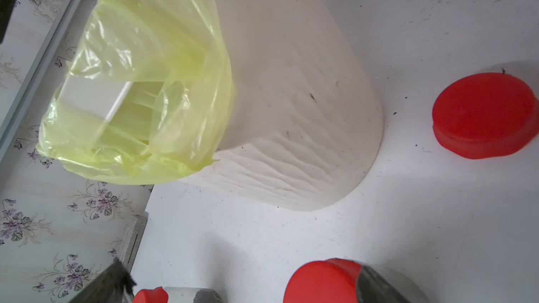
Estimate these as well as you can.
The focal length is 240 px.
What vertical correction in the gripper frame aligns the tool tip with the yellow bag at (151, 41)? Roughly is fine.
Shift 8 cm up.

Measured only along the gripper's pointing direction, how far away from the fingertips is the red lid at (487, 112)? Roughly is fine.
About 13 cm, forward only.

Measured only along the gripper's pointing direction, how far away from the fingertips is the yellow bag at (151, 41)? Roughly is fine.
About 6 cm, forward only.

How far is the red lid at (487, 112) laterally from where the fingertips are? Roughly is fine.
About 21 cm right.

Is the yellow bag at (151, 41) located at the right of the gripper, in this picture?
No.

